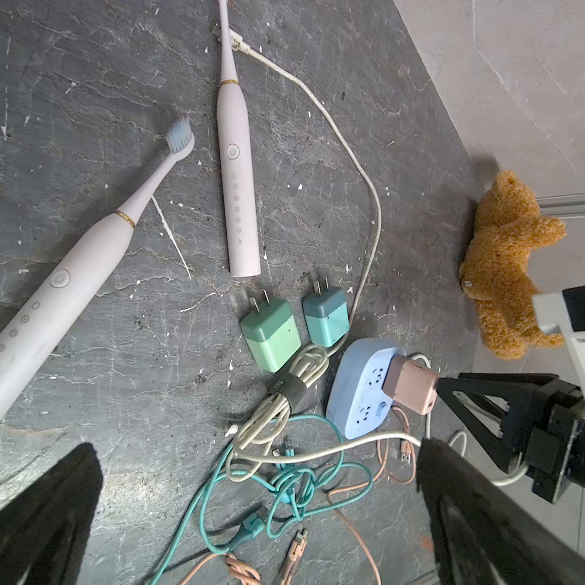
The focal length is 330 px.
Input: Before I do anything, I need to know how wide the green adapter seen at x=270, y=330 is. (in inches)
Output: Approximately 1.7 inches.
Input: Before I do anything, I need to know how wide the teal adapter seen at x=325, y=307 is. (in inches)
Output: Approximately 1.7 inches.
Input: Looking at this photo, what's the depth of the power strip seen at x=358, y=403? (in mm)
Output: The camera is 342 millimeters from the power strip seen at x=358, y=403.
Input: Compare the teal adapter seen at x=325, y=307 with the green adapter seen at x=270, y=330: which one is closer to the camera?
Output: Pretty sure it's the green adapter.
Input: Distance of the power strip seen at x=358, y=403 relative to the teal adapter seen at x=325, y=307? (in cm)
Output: I'd say 10.9 centimeters.
